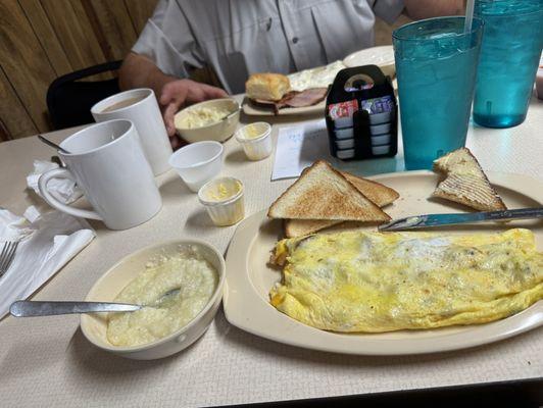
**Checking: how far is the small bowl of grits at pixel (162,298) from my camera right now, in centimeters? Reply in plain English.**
Looking through the camera, the small bowl of grits at pixel (162,298) is about 42.5 centimeters away.

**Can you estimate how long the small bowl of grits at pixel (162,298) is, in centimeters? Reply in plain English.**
The longest visible dimension of the small bowl of grits at pixel (162,298) is 12.7 centimeters.

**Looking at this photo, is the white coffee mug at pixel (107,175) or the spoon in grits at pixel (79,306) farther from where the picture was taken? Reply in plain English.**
Between the white coffee mug at pixel (107,175) and the spoon in grits at pixel (79,306), the one lying at greater depth is the white coffee mug.

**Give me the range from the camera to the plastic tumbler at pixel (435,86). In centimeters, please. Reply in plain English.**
Relative to the camera, the plastic tumbler at pixel (435,86) sits at a depth of 48.9 centimeters.

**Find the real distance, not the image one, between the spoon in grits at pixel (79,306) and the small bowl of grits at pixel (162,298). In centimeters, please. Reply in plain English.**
A straight line from the spoon in grits at pixel (79,306) to the small bowl of grits at pixel (162,298) would be 6.5 centimeters long.

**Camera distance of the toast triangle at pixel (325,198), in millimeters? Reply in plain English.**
From where the picture was taken, the toast triangle at pixel (325,198) is about 500 millimeters away.

